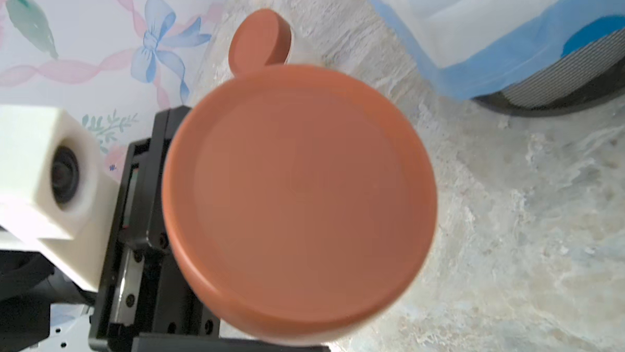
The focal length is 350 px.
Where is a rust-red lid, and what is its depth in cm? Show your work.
Position in the image: (301, 177)
Opposite edges: (225, 83), (370, 317)
Size in pixels = sqrt((370 - 225)^2 + (317 - 83)^2) = 275 px
Actual size: about 7.4 cm
Distance = focal length * actual size / size in pixels = 350 * 7.4 / 275 = 9.4 cm
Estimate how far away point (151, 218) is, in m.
0.164
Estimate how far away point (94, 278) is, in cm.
16.2
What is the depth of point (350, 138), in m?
0.101
